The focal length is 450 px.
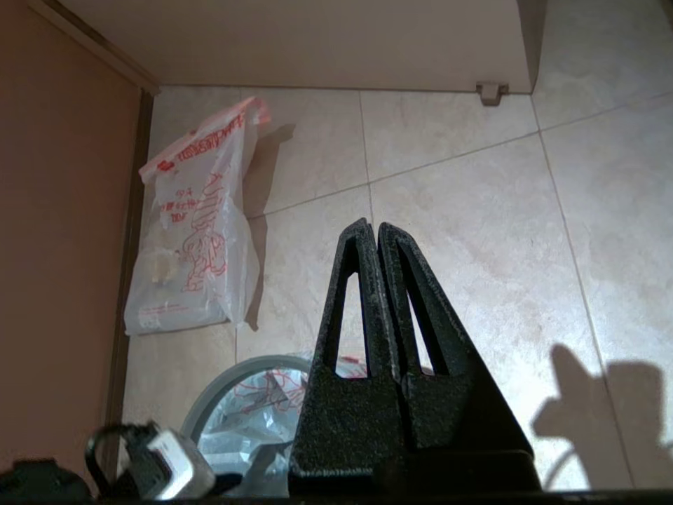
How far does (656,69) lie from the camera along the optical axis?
64.7cm

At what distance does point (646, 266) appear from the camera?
58.7cm

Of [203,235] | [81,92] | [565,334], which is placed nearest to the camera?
[565,334]

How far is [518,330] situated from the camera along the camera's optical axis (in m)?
0.64

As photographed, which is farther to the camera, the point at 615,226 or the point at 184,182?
the point at 184,182

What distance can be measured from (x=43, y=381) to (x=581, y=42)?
1118 mm

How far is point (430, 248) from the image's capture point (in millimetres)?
740

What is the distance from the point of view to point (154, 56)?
106.6 cm

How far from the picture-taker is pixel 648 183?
0.61m

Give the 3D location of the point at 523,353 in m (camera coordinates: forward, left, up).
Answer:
(0.629, -0.265, -0.143)

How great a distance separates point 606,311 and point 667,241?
0.12 meters

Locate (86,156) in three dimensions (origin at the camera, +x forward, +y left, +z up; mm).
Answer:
(1035, 572, 221)

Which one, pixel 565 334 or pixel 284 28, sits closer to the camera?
pixel 565 334

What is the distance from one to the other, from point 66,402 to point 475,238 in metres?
0.83

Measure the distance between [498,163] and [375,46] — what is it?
0.926ft

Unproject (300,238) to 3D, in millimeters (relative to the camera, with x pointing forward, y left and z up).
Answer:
(868, 68, 27)

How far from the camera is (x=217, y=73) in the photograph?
1038 mm

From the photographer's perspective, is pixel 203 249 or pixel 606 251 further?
pixel 203 249

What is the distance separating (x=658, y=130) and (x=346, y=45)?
0.50 meters

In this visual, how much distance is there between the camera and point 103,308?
3.252ft

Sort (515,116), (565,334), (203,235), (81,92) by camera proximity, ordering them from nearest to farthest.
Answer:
(565,334)
(515,116)
(203,235)
(81,92)

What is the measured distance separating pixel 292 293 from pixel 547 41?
2.023ft

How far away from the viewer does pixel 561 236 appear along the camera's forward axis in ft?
2.12
